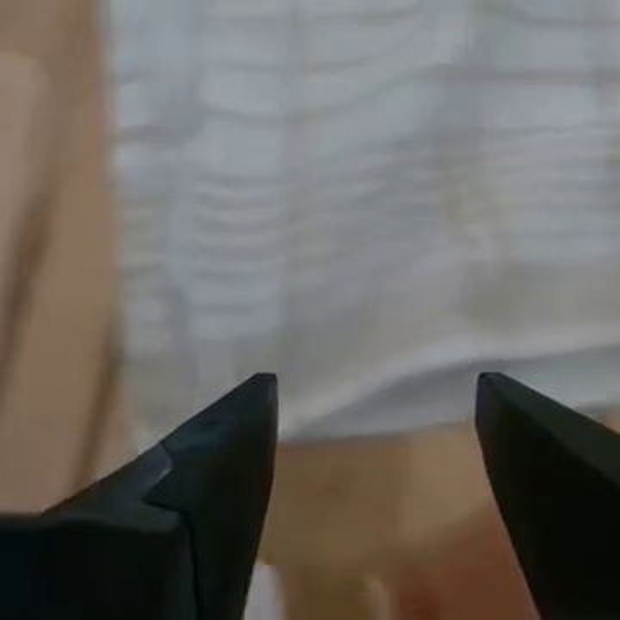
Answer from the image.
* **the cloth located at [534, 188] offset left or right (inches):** right 2.4
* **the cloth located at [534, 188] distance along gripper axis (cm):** 9.9
